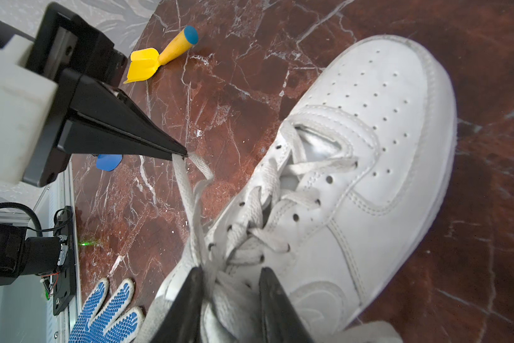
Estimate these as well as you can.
Q: Scanning this photo from bottom to top, which do you reach first, the yellow scoop at [147, 60] or the blue-dotted glove at [97, 328]?
A: the blue-dotted glove
Q: False or true: from the camera, it is false that the yellow scoop at [147, 60] is left of the shoe at [330, 216]?
A: false
Q: If a crop box centered on the yellow scoop at [147, 60] were slid until it was centered on the shoe at [330, 216], would it slide left or right?
A: right
Q: If the photo were rotated 360 degrees, which side would the blue-dotted glove at [97, 328] end up on, left or right?
A: left
Q: When painting this scene from back to front, would the blue-dotted glove at [97, 328] be painted before the shoe at [330, 216]?
A: yes
Q: Sweeping your eyes across from the left edge, would the blue-dotted glove at [97, 328] be seen after or before the midpoint?
A: before
